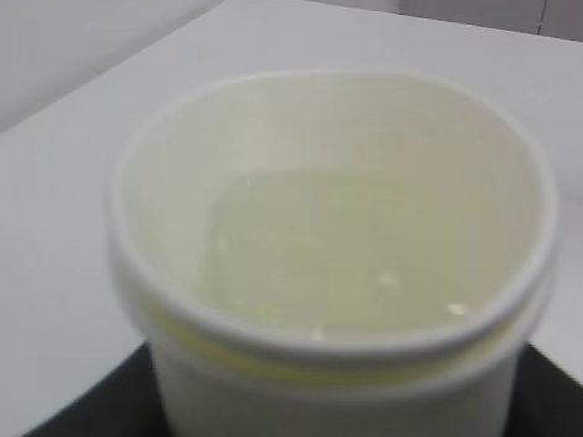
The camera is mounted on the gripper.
Identify whichever of the surface at x=89, y=164 and the surface at x=458, y=75 lies farther from the camera.
1) the surface at x=458, y=75
2) the surface at x=89, y=164
1)
Which is closer: the surface at x=46, y=139, the surface at x=110, y=357?
1) the surface at x=110, y=357
2) the surface at x=46, y=139
1)
Verify: the surface at x=107, y=257 has smaller depth from the camera than the surface at x=33, y=85.
1) Yes
2) No
1)
camera to the surface at x=69, y=38 distance pls
1) 100 centimeters
2) 51 centimeters
3) 196 centimeters
2)
